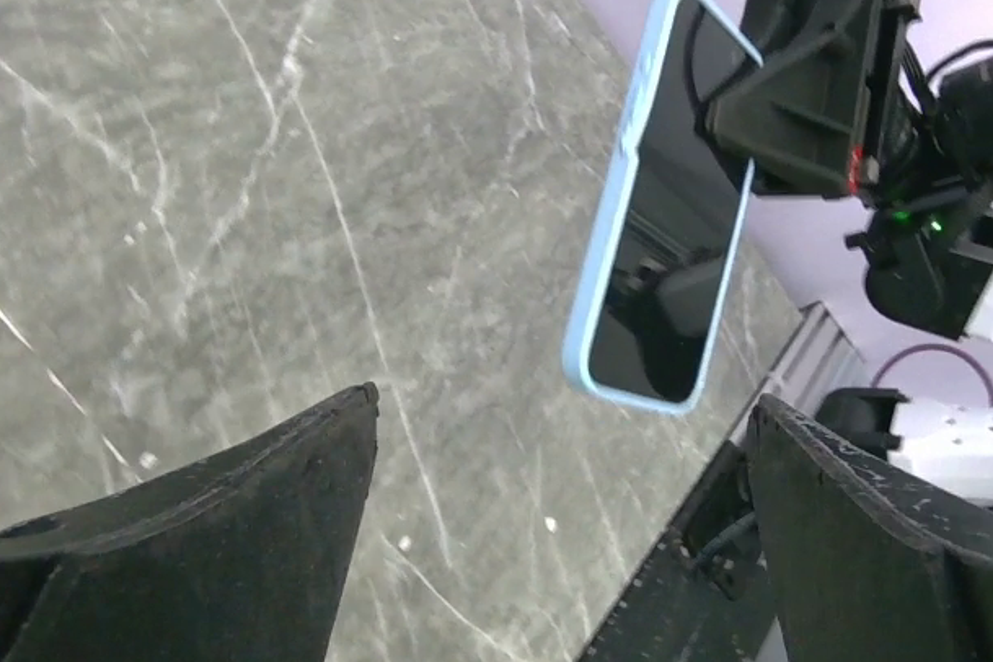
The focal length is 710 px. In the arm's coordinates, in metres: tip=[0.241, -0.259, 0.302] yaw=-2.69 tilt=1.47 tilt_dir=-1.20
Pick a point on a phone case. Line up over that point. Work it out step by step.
Phone case: at (609, 225)
Where the gripper would land: (220, 595)
Gap right in the picture ≈ 0.039 m
Gap up in the picture ≈ 0.088 m
Picture right, in the arm's axes = (cos(yaw), sin(yaw)) = (cos(-2.69), sin(-2.69)) = (-0.900, -0.436)
Picture up, in the arm's axes = (-sin(yaw), cos(yaw)) = (0.436, -0.900)
Move = gap right × picture right + gap up × picture up = 0.039 × (-0.900, -0.436) + 0.088 × (0.436, -0.900) = (0.003, -0.096) m
Target = tip + move = (0.241, -0.259) + (0.003, -0.096) = (0.244, -0.355) m
Length of the move = √(0.003² + (-0.096)²) = 0.096 m
Lined up before the move (within 0.02 m)? 0.096 ≥ 0.02, so no
